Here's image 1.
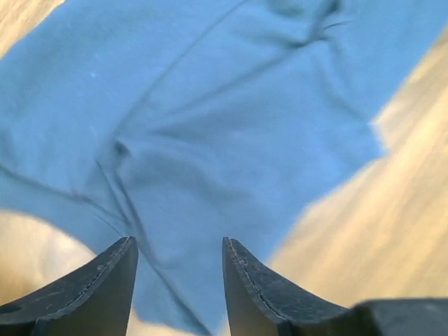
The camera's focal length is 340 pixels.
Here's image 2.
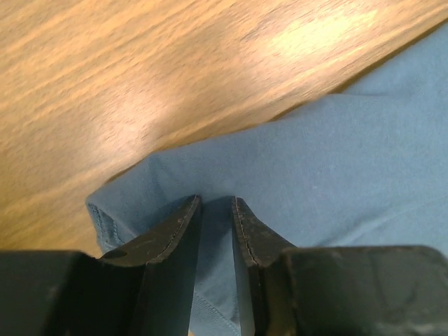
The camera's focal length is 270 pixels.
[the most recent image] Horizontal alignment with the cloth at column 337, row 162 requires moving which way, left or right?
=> right
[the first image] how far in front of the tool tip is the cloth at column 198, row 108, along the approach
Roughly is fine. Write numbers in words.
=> fourteen centimetres
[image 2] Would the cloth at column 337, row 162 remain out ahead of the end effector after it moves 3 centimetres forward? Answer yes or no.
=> no
